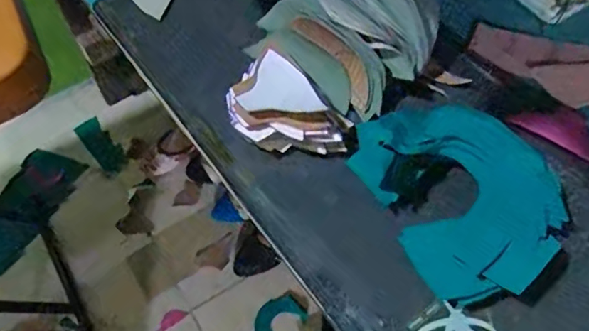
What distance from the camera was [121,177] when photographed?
1138 mm

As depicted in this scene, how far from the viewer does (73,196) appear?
116.6 cm

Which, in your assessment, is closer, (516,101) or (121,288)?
(516,101)

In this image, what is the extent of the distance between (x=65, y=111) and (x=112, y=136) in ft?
0.40

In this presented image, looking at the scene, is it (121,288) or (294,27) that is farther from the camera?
(121,288)

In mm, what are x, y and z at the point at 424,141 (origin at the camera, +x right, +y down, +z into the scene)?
(94, -17, 375)

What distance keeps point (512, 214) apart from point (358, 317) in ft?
0.42

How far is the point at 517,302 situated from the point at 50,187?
1095 millimetres

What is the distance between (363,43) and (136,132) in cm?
100.1

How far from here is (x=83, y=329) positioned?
38.08 inches

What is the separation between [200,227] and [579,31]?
0.79 metres

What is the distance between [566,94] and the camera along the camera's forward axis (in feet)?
1.48

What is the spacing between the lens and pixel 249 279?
3.318 ft

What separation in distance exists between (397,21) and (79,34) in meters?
0.88

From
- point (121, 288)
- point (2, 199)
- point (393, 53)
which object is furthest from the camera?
point (2, 199)

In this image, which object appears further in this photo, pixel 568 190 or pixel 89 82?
pixel 89 82

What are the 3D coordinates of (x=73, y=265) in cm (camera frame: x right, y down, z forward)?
(-44.4, 20.1, 104.4)

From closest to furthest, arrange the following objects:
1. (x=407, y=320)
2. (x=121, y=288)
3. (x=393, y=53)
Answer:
(x=407, y=320), (x=393, y=53), (x=121, y=288)

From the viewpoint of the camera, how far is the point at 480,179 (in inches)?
14.82

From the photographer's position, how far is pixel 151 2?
51.4cm

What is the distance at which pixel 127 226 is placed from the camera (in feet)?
3.58

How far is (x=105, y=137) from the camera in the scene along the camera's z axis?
1.31 meters

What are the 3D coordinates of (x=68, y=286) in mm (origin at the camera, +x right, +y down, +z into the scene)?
(-445, 239, 1024)
